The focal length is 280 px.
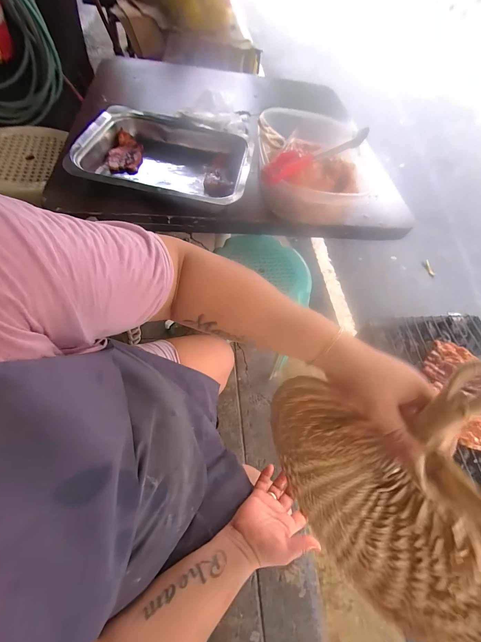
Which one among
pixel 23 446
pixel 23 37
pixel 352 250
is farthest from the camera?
pixel 352 250

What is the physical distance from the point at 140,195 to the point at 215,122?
12.36 inches

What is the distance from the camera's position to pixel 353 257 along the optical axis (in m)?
2.029

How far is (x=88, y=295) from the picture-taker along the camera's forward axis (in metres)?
0.222

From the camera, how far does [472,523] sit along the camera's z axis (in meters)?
0.234

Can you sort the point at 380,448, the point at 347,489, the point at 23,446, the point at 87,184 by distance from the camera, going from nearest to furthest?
the point at 23,446, the point at 380,448, the point at 347,489, the point at 87,184

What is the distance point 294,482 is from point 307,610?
2.667 feet

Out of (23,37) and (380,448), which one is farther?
(23,37)

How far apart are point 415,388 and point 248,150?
615 mm

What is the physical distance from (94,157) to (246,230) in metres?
0.382

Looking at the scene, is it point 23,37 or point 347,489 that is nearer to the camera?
point 347,489

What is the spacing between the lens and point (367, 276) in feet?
6.655

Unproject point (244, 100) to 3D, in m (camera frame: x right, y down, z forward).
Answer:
(0.018, -0.849, 1.083)

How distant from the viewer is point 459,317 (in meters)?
0.745

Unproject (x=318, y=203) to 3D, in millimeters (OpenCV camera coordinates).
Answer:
(156, -234, 552)

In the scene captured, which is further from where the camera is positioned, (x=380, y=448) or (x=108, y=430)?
(x=380, y=448)

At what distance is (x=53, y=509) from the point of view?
18.8 cm

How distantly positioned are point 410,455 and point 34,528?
0.306 meters

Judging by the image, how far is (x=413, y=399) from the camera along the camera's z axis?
0.272m

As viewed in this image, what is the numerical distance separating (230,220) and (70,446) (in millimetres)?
503

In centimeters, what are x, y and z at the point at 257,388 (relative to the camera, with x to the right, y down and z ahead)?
(7.5, 29.9, 121.3)

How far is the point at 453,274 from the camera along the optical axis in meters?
1.936

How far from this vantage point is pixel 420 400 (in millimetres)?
277
